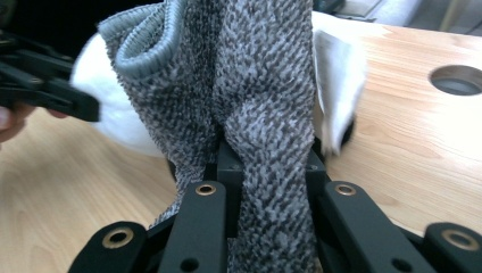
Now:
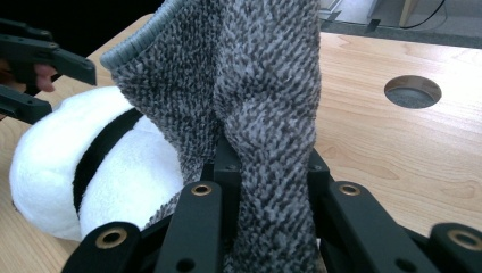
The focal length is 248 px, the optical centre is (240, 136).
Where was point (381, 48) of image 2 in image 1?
[427, 39]
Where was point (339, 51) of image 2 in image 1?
[382, 40]
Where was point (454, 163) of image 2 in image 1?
out of view
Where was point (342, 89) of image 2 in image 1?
[385, 74]
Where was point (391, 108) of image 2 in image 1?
[435, 94]
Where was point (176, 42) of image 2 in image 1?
moved
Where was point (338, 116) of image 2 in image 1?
[379, 98]
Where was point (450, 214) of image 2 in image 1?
out of view
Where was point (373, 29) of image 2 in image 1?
hidden
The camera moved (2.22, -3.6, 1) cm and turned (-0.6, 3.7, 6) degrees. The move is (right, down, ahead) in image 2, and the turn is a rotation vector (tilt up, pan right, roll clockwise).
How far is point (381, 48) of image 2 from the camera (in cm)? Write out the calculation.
Same point in image 1: (427, 39)
Lens distortion: small
Corrected for the turn = (427, 39) rotated by (0.6, -3.7, -6) degrees = (393, 23)
Shift in y = 23 - 48 = -25 px
Pixels from centre = 23 - 136 = -113 px
Depth = (focal length · move down - pixels from centre · move ahead) / shift = (248 · (-3.6) - (-113) · 1) / (-25) = (-892.8 - (-113)) / (-25) = -779.8 / (-25) = 31.2 cm
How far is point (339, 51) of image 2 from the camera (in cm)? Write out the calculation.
Same point in image 1: (382, 40)
Lens distortion: small
Corrected for the turn = (382, 40) rotated by (0.6, -3.7, -6) degrees = (352, 27)
Shift in y = 27 - 51 = -24 px
Pixels from centre = 27 - 136 = -109 px
Depth = (focal length · move down - pixels from centre · move ahead) / shift = (248 · (-3.6) - (-109) · 1) / (-24) = (-892.8 - (-109)) / (-24) = -783.8 / (-24) = 32.7 cm
